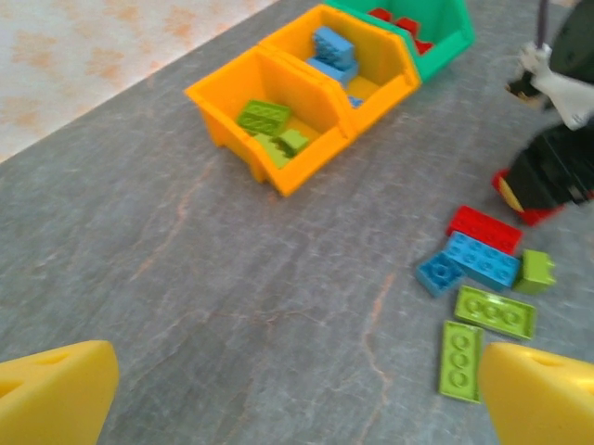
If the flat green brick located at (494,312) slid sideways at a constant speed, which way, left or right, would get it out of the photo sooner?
right

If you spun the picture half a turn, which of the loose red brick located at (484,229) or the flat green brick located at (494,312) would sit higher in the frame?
the flat green brick

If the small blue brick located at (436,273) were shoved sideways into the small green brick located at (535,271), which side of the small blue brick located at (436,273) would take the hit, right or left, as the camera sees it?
right

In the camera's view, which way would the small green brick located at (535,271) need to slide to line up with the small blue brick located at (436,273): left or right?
left

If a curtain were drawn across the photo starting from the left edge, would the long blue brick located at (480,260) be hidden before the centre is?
no

